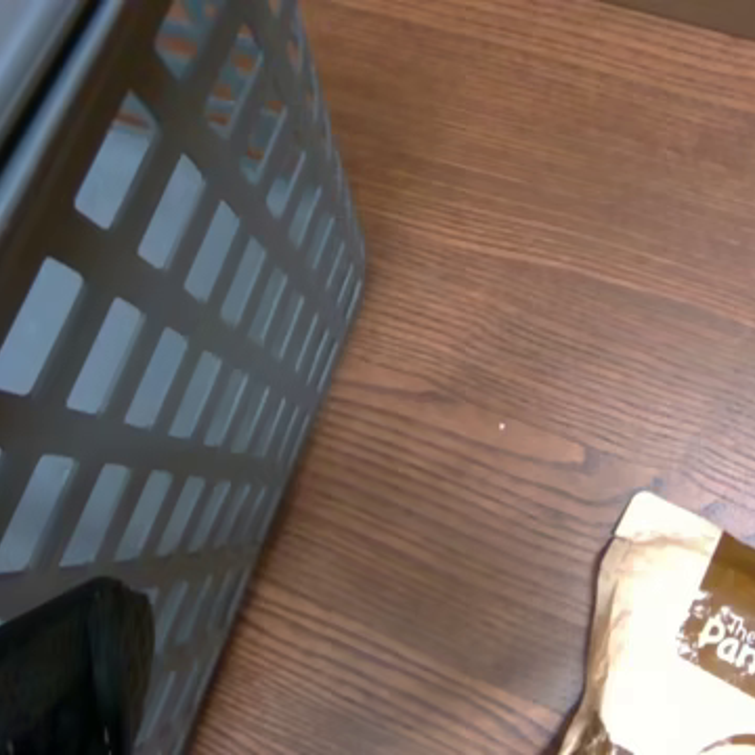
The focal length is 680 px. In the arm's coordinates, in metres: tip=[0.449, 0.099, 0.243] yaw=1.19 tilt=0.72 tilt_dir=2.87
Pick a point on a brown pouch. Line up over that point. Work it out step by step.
Brown pouch: pixel (701, 615)
Where the gripper would land: (508, 576)
Offset right in the image ≈ 0.084 m
Offset up in the image ≈ -0.015 m
Image right, in the arm's axes = (cos(yaw), sin(yaw)) = (cos(1.19), sin(1.19)) = (0.372, 0.928)
Image up, in the arm's axes = (-sin(yaw), cos(yaw)) = (-0.928, 0.372)
Move = offset right · image right + offset up · image up = 0.084 · (0.372, 0.928) + (-0.015) · (-0.928, 0.372) = (0.045, 0.072) m
Target = tip + move = (0.449, 0.099) + (0.045, 0.072) = (0.494, 0.171) m
Distance to move = √(0.045² + 0.072²) = 0.085 m
Lined up before moving (within 0.02 m)? 0.085 ≥ 0.02, so no
